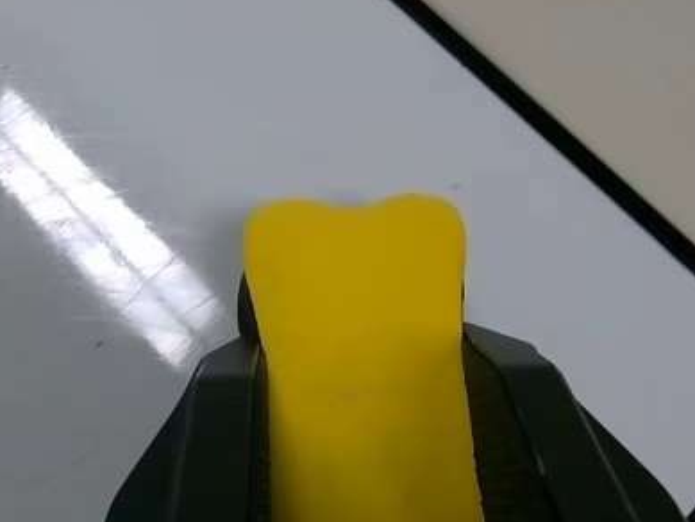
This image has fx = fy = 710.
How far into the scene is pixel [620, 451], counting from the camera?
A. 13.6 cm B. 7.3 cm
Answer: B
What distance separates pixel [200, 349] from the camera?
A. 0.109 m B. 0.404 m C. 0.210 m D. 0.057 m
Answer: A
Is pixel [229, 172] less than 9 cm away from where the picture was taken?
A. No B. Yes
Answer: A
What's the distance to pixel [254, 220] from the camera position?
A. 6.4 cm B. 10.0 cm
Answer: B
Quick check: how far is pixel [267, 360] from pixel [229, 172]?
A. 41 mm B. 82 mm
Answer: A
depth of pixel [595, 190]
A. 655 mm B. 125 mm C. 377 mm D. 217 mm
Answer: B
